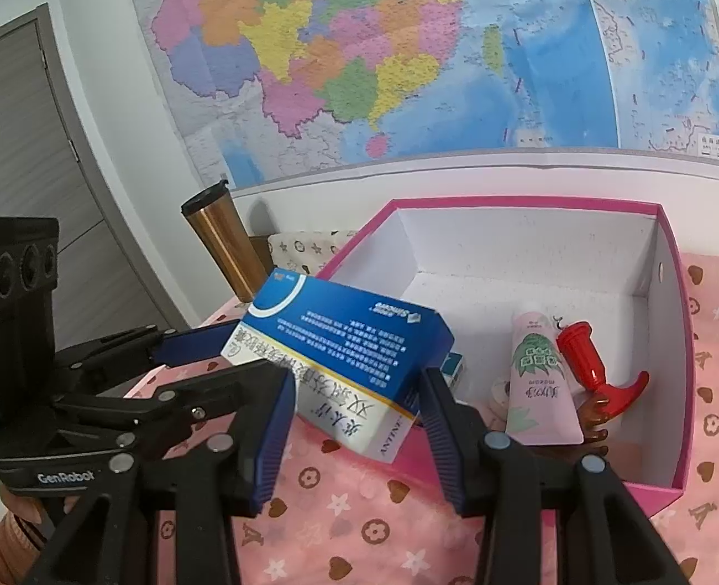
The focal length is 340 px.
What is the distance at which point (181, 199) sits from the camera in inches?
32.28

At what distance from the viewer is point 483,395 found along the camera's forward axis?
0.261 metres

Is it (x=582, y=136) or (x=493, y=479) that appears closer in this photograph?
(x=493, y=479)

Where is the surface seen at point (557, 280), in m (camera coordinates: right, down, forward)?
(0.210, -0.013, 0.317)

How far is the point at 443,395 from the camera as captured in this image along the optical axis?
0.324 feet

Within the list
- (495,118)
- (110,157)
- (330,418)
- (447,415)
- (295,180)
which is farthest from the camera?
(110,157)

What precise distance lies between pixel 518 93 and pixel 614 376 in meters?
0.265

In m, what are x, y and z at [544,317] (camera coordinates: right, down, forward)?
(0.158, 0.022, 0.259)

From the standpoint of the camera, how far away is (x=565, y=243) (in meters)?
0.286

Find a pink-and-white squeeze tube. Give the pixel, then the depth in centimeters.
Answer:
(540, 382), 20.3 centimeters

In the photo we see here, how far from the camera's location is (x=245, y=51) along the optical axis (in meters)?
0.392

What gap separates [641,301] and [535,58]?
253mm

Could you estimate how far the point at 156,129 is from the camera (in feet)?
2.252

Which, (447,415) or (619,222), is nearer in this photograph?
(447,415)

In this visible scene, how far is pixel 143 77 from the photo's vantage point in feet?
1.895

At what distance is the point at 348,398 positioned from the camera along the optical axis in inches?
4.77

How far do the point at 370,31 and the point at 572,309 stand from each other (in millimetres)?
359

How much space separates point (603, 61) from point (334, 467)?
419 millimetres
